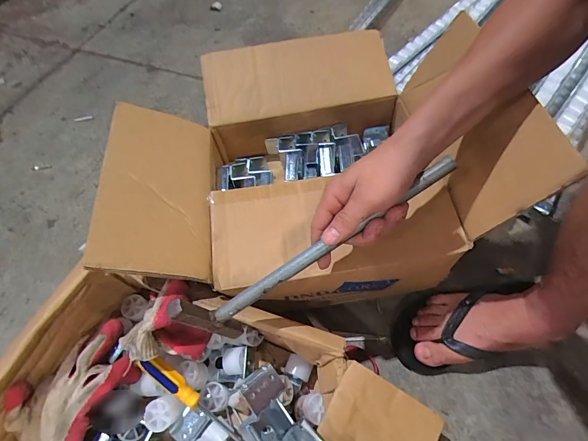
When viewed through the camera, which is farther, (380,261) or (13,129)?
(13,129)

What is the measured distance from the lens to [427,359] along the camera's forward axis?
1.507ft

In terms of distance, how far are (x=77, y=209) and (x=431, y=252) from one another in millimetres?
628

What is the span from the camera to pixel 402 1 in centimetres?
102.8

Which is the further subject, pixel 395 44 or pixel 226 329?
pixel 395 44

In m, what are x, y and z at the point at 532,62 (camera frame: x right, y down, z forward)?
(0.225, -0.149, 0.322)

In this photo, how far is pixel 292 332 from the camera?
38.7cm

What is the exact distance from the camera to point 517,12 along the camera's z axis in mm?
318

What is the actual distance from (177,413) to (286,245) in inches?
9.42

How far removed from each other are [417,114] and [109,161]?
36.8 cm

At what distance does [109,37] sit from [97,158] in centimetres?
59.3

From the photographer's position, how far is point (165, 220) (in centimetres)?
42.1

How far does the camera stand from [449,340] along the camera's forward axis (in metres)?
0.459

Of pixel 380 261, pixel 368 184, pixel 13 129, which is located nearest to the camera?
pixel 368 184

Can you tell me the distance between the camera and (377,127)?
1.888ft

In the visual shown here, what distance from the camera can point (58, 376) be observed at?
1.350 ft

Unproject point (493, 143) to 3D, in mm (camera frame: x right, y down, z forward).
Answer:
(225, -87, 386)

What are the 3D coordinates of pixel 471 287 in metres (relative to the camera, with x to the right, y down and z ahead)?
(0.274, 0.103, 0.526)

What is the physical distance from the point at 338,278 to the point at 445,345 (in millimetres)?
185

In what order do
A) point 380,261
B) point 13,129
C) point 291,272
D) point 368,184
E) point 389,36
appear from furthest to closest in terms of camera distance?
1. point 389,36
2. point 13,129
3. point 380,261
4. point 291,272
5. point 368,184

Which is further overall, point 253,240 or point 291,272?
point 253,240

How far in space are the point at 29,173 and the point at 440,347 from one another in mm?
835

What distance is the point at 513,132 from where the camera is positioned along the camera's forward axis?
0.372 m
